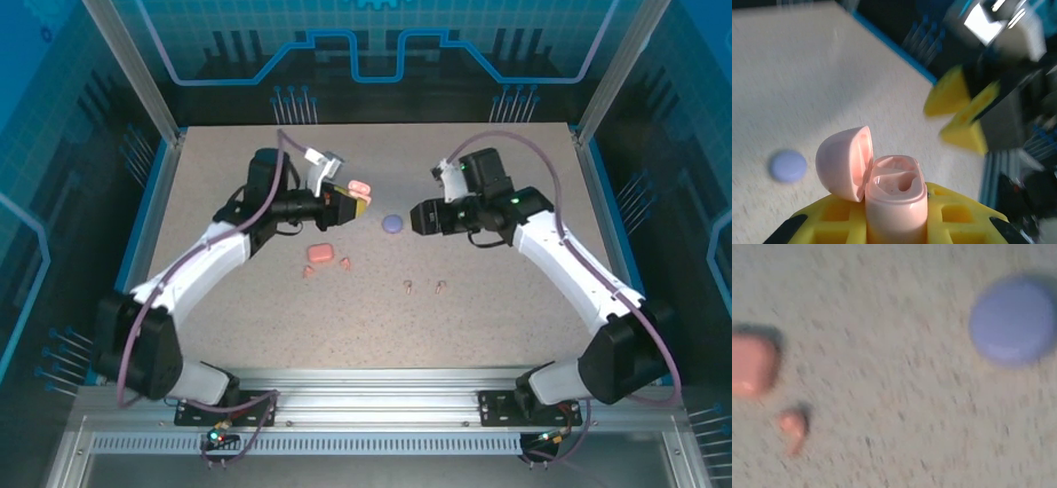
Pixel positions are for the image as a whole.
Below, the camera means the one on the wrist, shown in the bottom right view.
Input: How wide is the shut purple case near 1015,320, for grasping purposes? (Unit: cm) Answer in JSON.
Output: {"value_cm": 4.8}
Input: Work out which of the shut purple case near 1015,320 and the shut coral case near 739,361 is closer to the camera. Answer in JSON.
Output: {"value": "shut purple case"}
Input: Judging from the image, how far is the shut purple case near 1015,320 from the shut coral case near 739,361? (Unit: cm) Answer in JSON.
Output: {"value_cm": 18.4}
